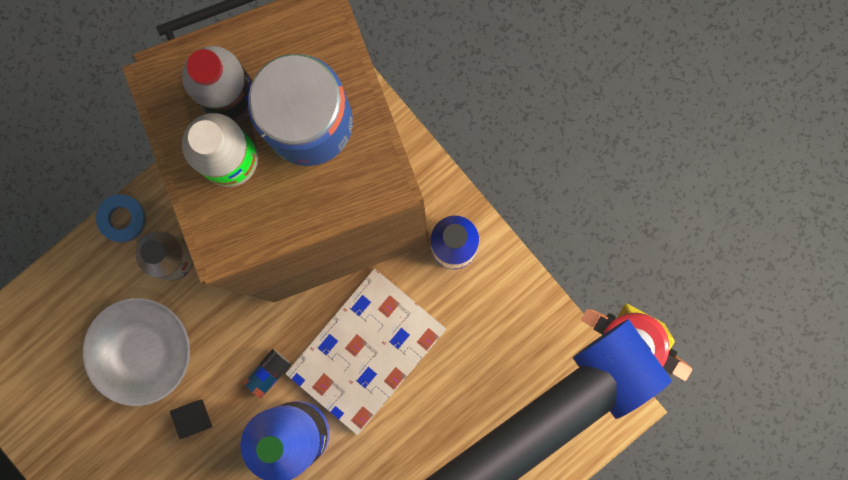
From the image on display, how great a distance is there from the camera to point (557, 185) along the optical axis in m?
2.665

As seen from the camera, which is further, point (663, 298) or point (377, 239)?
point (663, 298)

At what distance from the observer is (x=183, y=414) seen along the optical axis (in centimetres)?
191.1

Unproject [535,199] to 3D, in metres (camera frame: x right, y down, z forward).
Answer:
(0.206, -0.075, 2.663)

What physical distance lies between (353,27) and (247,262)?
25.2cm

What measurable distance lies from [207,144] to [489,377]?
2.578 feet

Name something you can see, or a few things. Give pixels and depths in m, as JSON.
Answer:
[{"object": "jar", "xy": [300, 109], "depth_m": 1.270}, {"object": "bowl", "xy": [136, 352], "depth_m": 1.954}]

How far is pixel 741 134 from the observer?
2.667 meters

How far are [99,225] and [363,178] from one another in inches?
26.36

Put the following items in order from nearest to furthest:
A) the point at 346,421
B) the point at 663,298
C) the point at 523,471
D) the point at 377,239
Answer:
the point at 523,471 → the point at 377,239 → the point at 346,421 → the point at 663,298

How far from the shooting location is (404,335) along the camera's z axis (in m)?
1.938

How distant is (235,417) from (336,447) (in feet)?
0.468

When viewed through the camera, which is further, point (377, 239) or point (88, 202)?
point (88, 202)

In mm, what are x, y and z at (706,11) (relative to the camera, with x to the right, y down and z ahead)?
(526, -426, 2685)

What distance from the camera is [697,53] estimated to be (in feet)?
8.791

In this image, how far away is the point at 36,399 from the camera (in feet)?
6.414

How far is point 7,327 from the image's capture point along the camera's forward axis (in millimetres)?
1963

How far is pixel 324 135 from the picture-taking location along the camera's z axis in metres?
1.284
